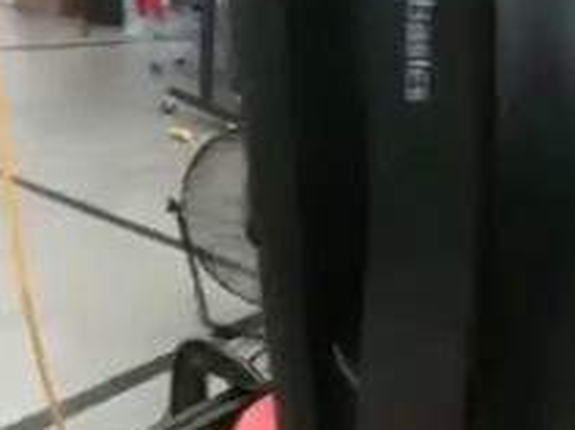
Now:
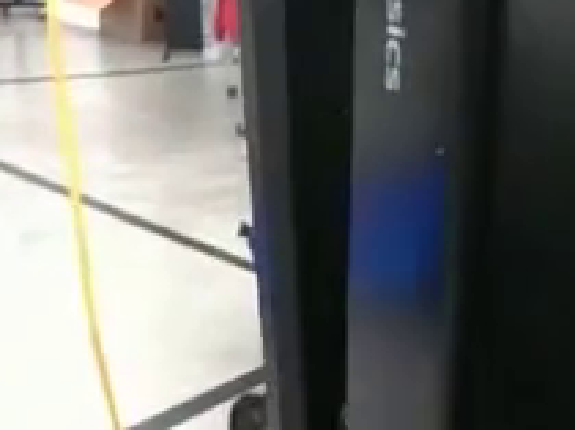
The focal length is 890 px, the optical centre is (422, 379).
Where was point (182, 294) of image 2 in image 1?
[108, 269]
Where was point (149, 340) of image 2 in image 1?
[75, 316]
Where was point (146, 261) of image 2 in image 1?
[70, 237]
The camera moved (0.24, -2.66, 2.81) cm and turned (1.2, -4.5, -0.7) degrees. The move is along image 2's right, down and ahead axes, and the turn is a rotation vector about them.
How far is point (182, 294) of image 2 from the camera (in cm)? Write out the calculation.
Same point in image 1: (108, 269)
Lens distortion: small
Without the rotation = (108, 269) rotated by (-1.2, 4.5, 0.7) degrees = (186, 287)
Shift in y = 287 - 294 = -7 px, too small to triangulate
Depth ~ 297.1 cm
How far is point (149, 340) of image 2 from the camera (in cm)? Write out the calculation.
Same point in image 1: (75, 316)
Lens distortion: small
Without the rotation = (75, 316) rotated by (-1.2, 4.5, 0.7) degrees = (154, 332)
Shift in y = 332 - 340 = -8 px, too small to triangulate
Depth ~ 267.1 cm
